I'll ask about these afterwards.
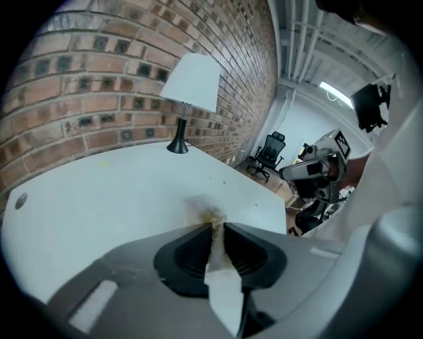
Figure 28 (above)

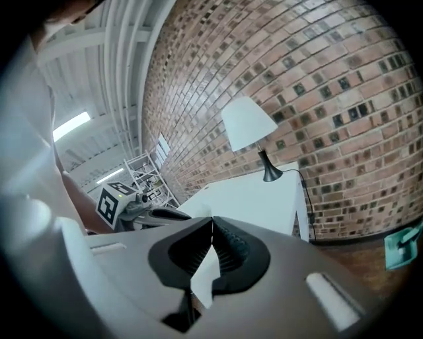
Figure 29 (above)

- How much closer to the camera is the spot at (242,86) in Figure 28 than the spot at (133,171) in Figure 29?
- 131 centimeters.
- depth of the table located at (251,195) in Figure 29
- 40 centimeters.
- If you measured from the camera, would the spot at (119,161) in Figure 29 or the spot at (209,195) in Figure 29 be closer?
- The spot at (209,195) in Figure 29.
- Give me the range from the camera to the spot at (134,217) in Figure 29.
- 14 centimeters.
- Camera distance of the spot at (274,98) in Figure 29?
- 35 centimeters.
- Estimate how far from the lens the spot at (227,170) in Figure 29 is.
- 77 centimeters.
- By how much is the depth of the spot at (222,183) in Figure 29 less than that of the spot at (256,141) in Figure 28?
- 224 centimeters.
